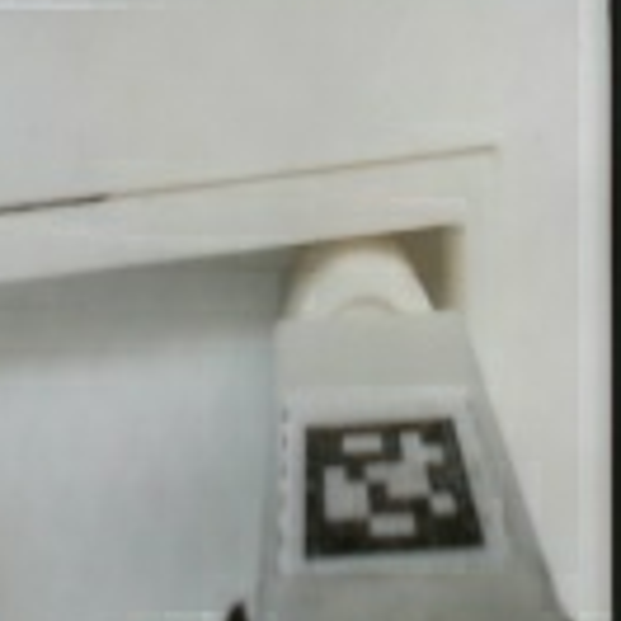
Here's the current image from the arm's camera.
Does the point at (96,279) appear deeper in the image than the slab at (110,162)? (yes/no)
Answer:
Yes.
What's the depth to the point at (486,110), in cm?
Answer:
13.2 centimetres.
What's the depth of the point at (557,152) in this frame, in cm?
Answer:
13.3 centimetres.
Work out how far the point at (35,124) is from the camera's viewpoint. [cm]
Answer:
13.1 centimetres.
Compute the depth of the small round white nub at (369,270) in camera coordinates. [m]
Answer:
0.137 metres.
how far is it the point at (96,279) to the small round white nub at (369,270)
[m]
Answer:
0.062 metres.
